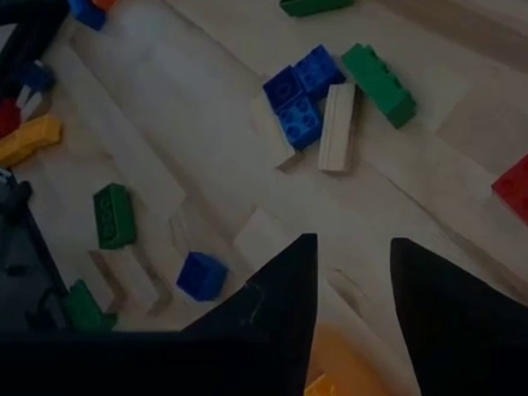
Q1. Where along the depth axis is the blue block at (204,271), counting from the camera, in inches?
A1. 13.2 in

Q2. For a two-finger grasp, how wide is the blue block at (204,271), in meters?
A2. 0.037 m

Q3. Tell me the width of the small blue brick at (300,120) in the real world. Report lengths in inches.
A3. 1.2 in

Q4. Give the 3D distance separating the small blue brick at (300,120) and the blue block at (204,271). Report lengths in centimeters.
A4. 15.3 cm

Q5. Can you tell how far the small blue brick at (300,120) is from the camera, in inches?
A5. 12.7 in

